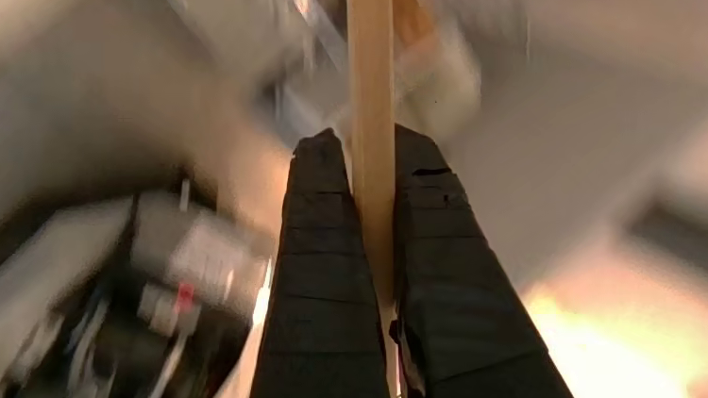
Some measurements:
1. Camera-to-spot at pixel x=112, y=374 range in metres? Round it. Digits only.
0.96
2. At what distance from the camera does the spot at pixel x=99, y=231 appear in metres? Round it. Digits only.
0.87
3. Let me know the depth of the spot at pixel x=163, y=359. (in metres) Round it. Digits only.
0.99
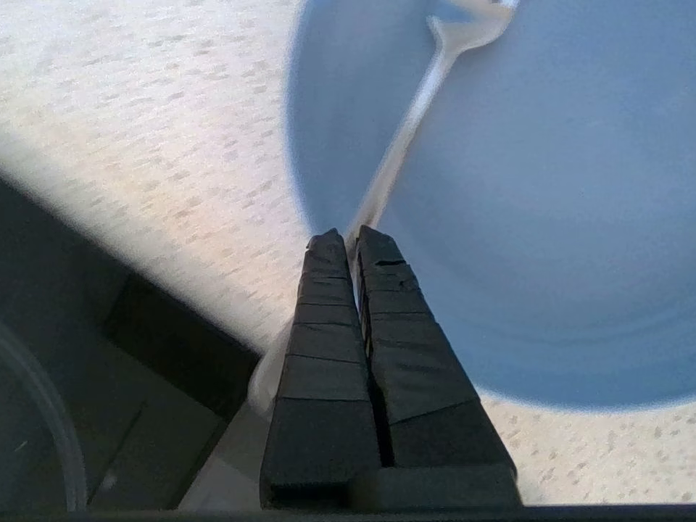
4. Camera-to-spot at pixel x=651, y=386 range in metres? Round it. Digits only.
0.17
5. At what distance from the camera does the spot at pixel x=113, y=233 appear in metres? Round it. Digits only.
0.21
6. Let me know the depth of the spot at pixel x=156, y=484. (in metres) Round it. Digits only.
0.21
